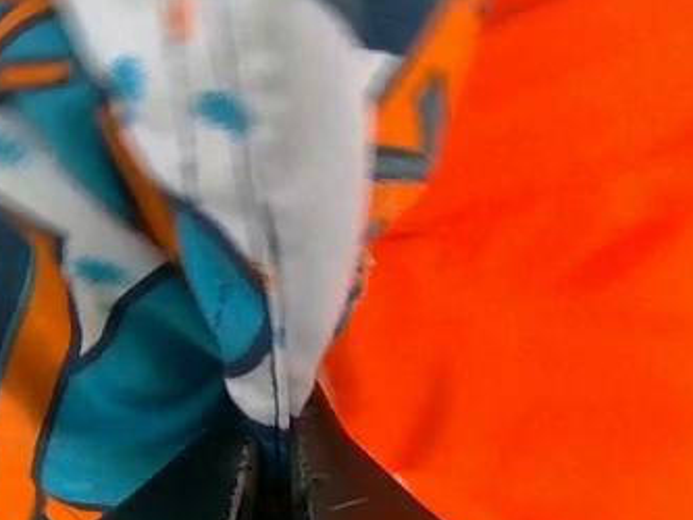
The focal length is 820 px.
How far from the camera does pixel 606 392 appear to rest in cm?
29.0

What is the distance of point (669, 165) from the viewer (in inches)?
11.10

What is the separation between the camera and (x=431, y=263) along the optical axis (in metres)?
0.286

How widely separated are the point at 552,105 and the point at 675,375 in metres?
0.104

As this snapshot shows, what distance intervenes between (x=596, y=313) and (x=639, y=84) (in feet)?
0.252

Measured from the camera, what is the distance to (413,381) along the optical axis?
0.937 ft

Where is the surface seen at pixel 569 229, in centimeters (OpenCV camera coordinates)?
(7.5, -1.0, 28.2)

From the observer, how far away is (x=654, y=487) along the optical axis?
295 millimetres

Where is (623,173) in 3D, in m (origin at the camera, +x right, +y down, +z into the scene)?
(0.091, -0.028, 0.280)

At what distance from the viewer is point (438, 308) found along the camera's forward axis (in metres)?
0.286

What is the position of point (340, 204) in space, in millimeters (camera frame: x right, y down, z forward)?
(-1, -9, 131)

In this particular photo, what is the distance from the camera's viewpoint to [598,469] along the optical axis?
0.293 meters

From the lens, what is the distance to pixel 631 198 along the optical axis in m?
0.281

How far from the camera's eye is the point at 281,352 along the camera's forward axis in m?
0.127

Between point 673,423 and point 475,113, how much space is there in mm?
131
